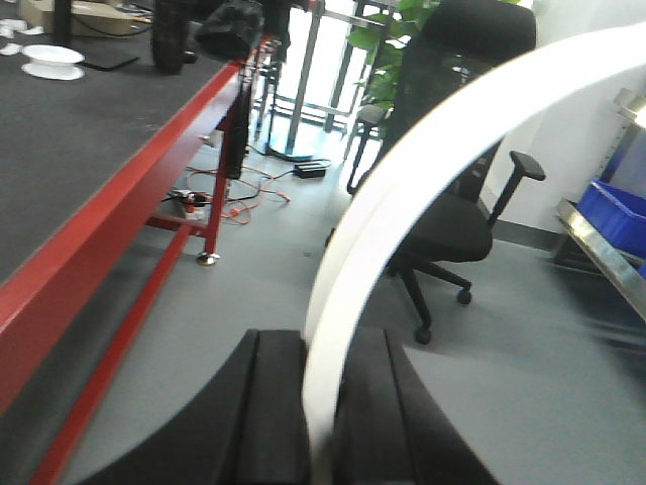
40 inches — is the blue bin seen at (x=617, y=215) closer than that to the camera? Reply YES or NO. Answer: NO
which is deeper the surface at (x=68, y=78) or the white curved PVC pipe strap seen at (x=405, y=191) Answer: The surface at (x=68, y=78)
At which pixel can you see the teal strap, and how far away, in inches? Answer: Teal strap not visible
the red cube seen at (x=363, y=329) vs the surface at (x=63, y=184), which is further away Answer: Not found
Say whether the surface at (x=549, y=243) sits closer to the lens than the surface at (x=177, y=229) does. Reply YES or NO. Answer: NO
